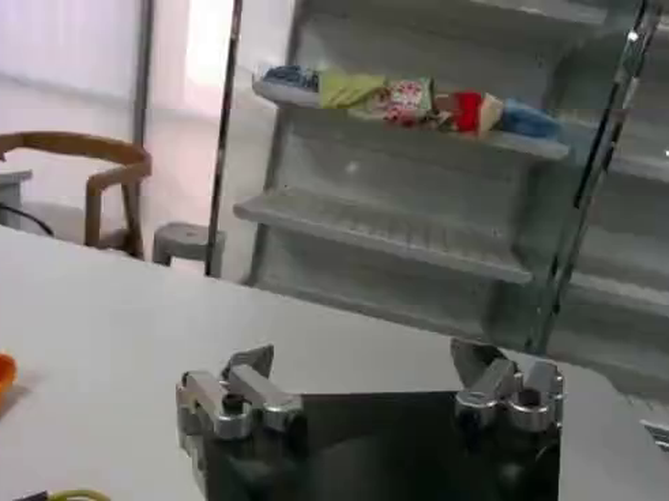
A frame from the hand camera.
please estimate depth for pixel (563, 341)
Estimated at 54.3 in.
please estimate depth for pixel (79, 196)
Estimated at 84.6 in.
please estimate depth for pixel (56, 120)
Estimated at 83.7 in.
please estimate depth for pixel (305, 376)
Estimated at 18.8 in.
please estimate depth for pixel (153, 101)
Estimated at 78.4 in.
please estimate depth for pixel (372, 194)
Estimated at 65.0 in.
